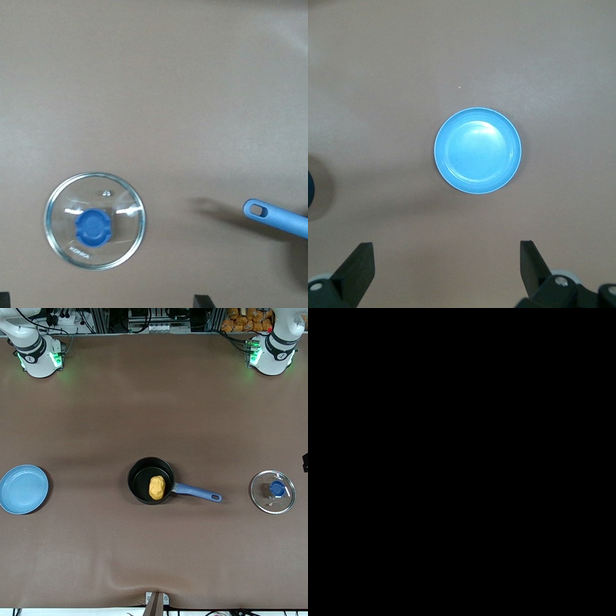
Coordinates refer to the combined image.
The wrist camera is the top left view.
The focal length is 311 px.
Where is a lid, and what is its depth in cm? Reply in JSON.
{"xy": [94, 221], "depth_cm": 48.7}
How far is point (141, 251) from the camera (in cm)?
55.1
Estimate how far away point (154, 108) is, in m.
0.525
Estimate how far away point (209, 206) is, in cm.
54.6
